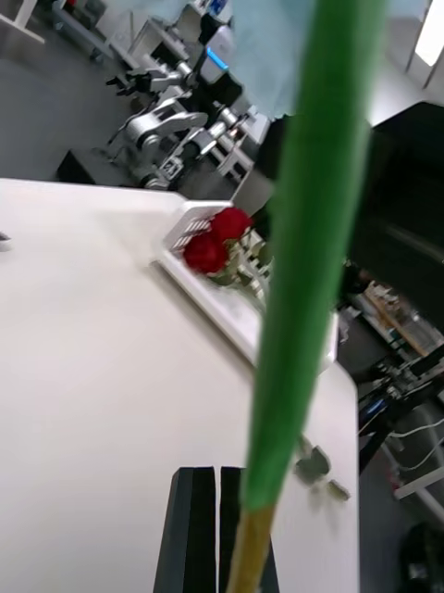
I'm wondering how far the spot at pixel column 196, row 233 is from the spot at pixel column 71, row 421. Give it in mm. 484 millimetres
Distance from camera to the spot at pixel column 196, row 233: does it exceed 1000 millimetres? no
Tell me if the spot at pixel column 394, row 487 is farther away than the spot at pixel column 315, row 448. yes
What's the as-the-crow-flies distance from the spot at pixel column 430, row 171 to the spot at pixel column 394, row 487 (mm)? 2904 millimetres
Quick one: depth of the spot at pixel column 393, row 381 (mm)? 1161 millimetres
